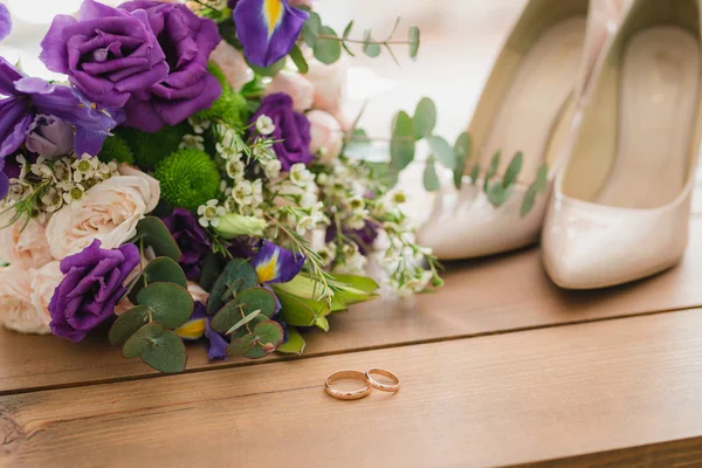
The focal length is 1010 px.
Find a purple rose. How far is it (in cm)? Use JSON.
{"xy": [90, 289], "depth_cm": 45.6}
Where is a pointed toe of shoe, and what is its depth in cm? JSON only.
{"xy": [610, 243], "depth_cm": 55.6}
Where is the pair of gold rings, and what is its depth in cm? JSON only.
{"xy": [365, 382], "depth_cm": 47.6}
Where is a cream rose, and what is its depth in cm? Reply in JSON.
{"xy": [101, 217], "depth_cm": 46.9}
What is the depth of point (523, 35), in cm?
66.8
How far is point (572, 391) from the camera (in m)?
0.47
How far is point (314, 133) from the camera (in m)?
0.56
